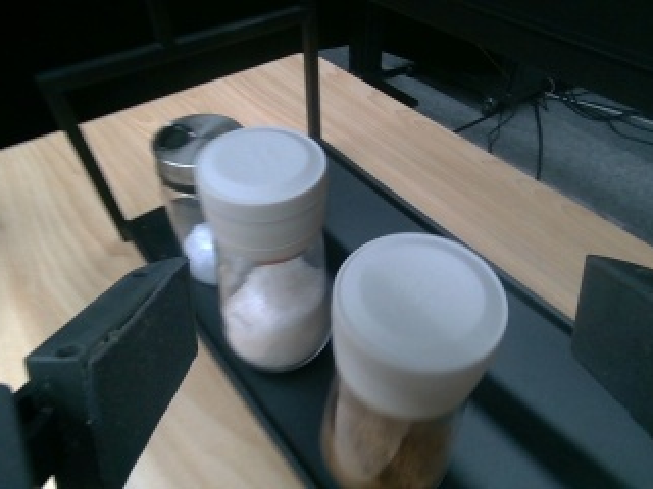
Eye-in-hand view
Query: Can you tell how far the brown jar at (419, 345) is from the camera?
Result: Depth: 13.2 centimetres.
Query: Which object lies further away from the lens, the spot at pixel (190, 347) or the spot at pixel (558, 329)?
Result: The spot at pixel (558, 329).
Query: Estimate how far from the lens the spot at pixel (58, 172) is.
Result: It's about 44.7 centimetres away.
Query: how far apart the spot at pixel (292, 445) and the spot at pixel (58, 172)
Result: Roughly 36.7 centimetres in a straight line.
